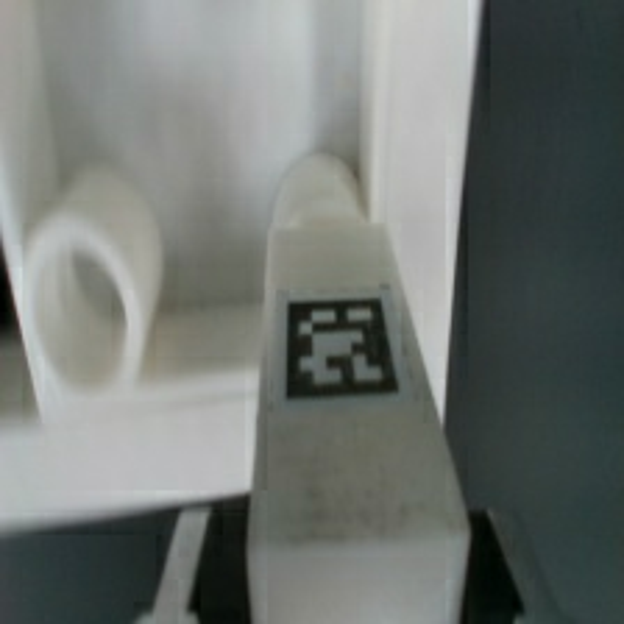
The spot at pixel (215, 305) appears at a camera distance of 156 mm.
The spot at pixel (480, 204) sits 154 mm from the camera.
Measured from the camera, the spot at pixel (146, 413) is 136 mm away.
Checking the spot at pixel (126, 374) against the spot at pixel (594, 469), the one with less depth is the spot at pixel (126, 374).
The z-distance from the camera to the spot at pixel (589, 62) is 143 mm.
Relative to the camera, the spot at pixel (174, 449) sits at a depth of 139 mm.
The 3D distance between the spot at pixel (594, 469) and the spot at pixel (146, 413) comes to 180 mm.
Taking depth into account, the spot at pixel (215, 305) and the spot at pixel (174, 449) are 32 mm apart.
